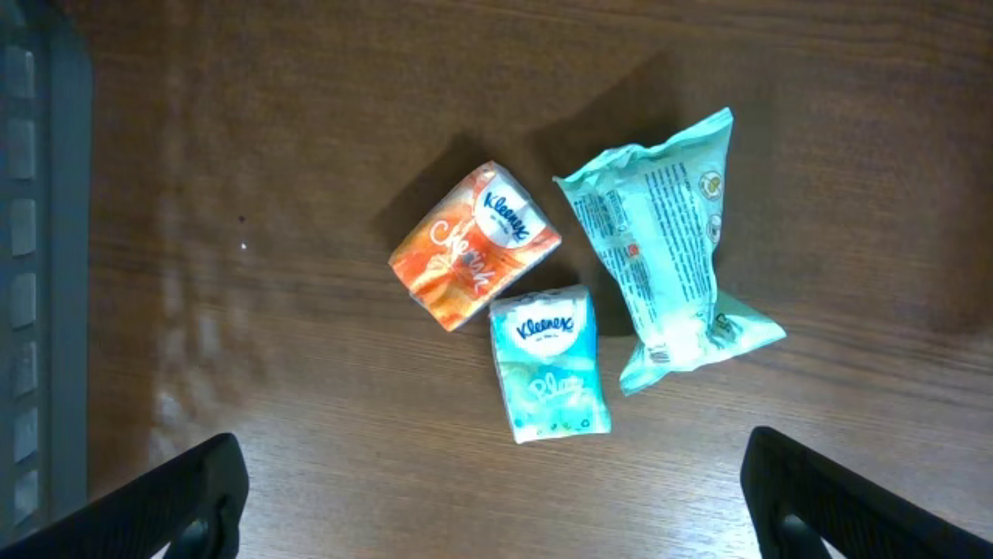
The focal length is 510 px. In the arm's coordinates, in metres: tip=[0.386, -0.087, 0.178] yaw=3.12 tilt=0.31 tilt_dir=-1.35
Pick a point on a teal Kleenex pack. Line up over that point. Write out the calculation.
Teal Kleenex pack: pixel (543, 323)
Spot straight below the gripper: (520, 297)
Offset right in the picture ~ 0.012 m
Offset up in the picture ~ -0.012 m
Picture right, in the arm's axes = (cos(yaw), sin(yaw)) = (cos(3.12), sin(3.12)) = (-1.000, 0.022)
Picture up, in the arm's axes = (-sin(yaw), cos(yaw)) = (-0.022, -1.000)
Move = offset right * picture right + offset up * picture up = 0.012 * (-1.000, 0.022) + (-0.012) * (-0.022, -1.000) = (-0.012, 0.012) m
New position = tip + move = (0.386, -0.087) + (-0.012, 0.012) = (0.374, -0.075) m
Distance to move = sqrt((-0.012)**2 + 0.012**2) = 0.017 m
Already lined up (within 0.02 m)? 0.017 < 0.02, so yes
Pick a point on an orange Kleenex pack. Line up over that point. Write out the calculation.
Orange Kleenex pack: pixel (484, 235)
Spot straight below the gripper: (520, 297)
Offset right in the picture ~ -0.019 m
Offset up in the picture ~ 0.032 m
Picture right, in the arm's axes = (cos(yaw), sin(yaw)) = (cos(3.12), sin(3.12)) = (-1.000, 0.022)
Picture up, in the arm's axes = (-sin(yaw), cos(yaw)) = (-0.022, -1.000)
Move = offset right * picture right + offset up * picture up = -0.019 * (-1.000, 0.022) + 0.032 * (-0.022, -1.000) = (0.018, -0.032) m
New position = tip + move = (0.386, -0.087) + (0.018, -0.032) = (0.404, -0.119) m
Distance to move = sqrt(0.018**2 + (-0.032)**2) = 0.037 m
Already lined up (within 0.02 m)? 0.037 >= 0.02, so no
